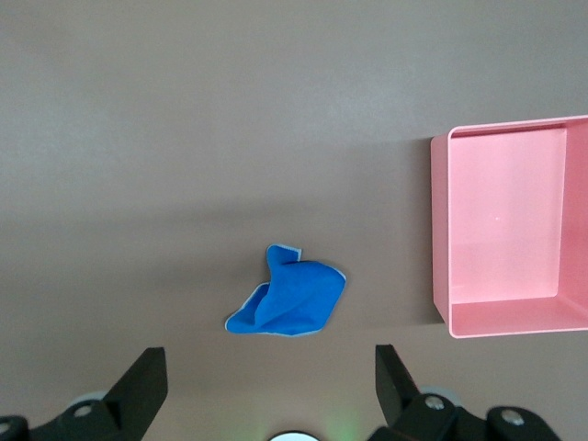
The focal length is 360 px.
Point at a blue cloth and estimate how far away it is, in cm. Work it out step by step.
Location: (292, 305)
Edges: (258, 286), (325, 324)
Size in pixels = sqrt((325 - 258)^2 + (324 - 286)^2) = 77 px
Physical size ≈ 14.1 cm
Depth = focal length * physical size / size in pixels = 360 * 14.1 / 77 = 65.9 cm
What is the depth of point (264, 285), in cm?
65.5
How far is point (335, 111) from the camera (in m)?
0.588
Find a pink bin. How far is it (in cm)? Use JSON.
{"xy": [509, 183], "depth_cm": 60.0}
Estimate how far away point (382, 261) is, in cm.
63.7
